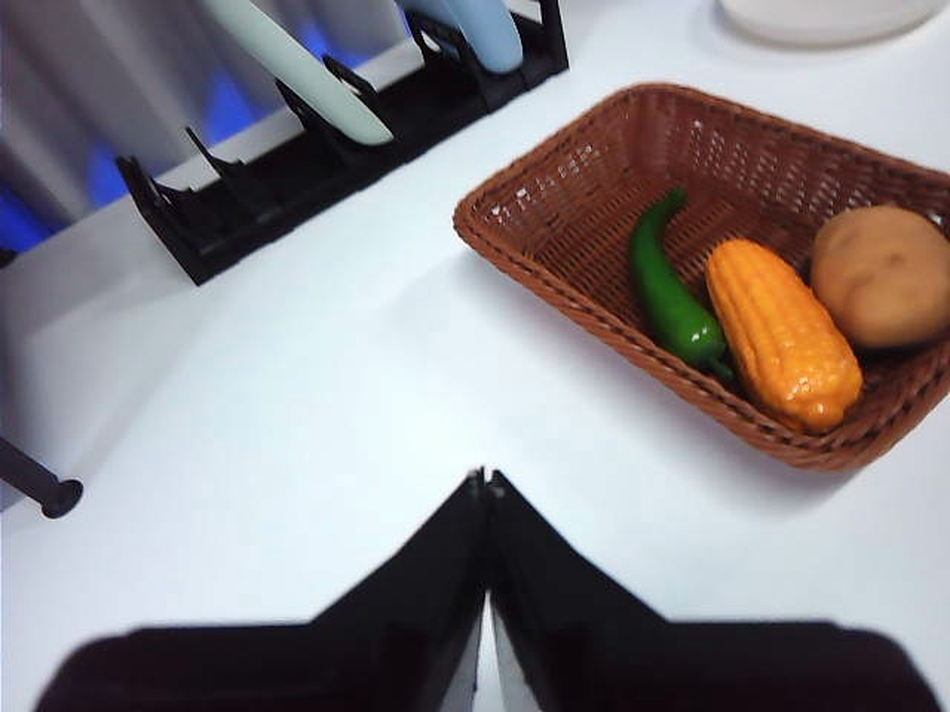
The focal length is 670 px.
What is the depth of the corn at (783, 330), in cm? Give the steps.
Physical span ≈ 4.8 cm
Edge pixels: (736, 362), (821, 305)
Apparent span = √((821 − 736)² + (362 − 305)²) = 102 px
Distance = focal length × physical span ÷ apparent span = 670 × 4.8 ÷ 102 = 31.5 cm
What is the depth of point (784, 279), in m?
0.35
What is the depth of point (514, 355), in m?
0.44
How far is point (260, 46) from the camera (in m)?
0.49
